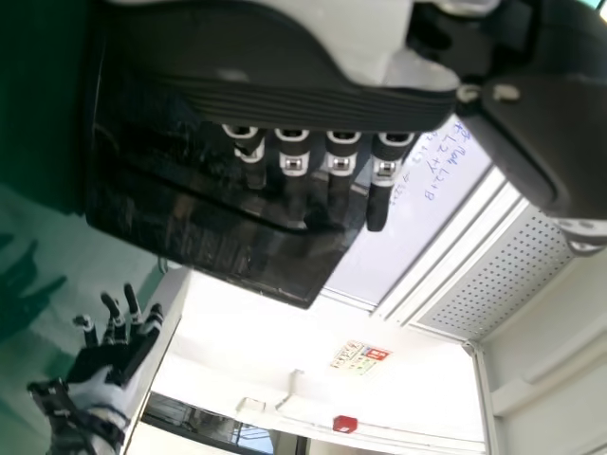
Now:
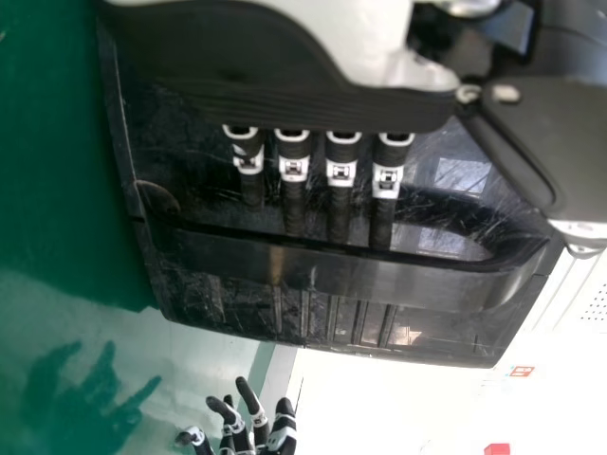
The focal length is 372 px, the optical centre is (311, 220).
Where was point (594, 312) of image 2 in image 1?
[445, 317]
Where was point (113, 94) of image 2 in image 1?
[95, 68]
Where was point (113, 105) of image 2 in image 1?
[93, 75]
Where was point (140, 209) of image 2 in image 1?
[92, 146]
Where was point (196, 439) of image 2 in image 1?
[87, 325]
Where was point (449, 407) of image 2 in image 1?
[307, 373]
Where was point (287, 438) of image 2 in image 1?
[154, 328]
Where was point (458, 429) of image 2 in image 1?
[312, 396]
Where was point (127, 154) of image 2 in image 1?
[93, 108]
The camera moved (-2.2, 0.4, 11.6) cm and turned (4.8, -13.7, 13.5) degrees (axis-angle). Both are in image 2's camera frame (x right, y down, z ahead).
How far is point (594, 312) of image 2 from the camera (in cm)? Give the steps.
Same point in image 1: (445, 317)
Lens distortion: too large to triangulate
Depth ≈ 68.7 cm
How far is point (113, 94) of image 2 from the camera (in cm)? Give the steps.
Same point in image 1: (95, 68)
Lens distortion: too large to triangulate
Depth ≈ 16.8 cm
